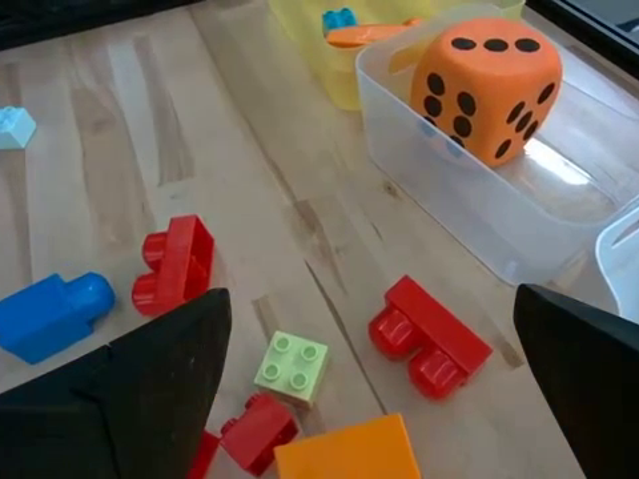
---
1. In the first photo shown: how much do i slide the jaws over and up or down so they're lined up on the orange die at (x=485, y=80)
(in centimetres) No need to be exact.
8 cm right, then 5 cm up
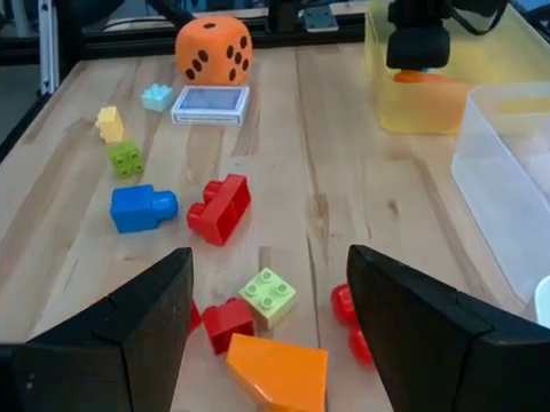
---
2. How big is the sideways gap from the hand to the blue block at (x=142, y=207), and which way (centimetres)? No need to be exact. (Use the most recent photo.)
10 cm left
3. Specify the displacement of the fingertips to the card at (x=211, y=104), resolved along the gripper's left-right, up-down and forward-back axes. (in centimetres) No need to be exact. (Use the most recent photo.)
5 cm left, then 1 cm up, then 40 cm forward
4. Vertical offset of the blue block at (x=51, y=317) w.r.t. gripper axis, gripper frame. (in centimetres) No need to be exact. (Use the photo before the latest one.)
7 cm down
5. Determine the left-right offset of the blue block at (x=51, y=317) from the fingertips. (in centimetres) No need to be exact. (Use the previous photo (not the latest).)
18 cm left
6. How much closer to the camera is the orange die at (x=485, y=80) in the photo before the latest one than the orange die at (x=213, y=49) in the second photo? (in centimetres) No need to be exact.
21 cm
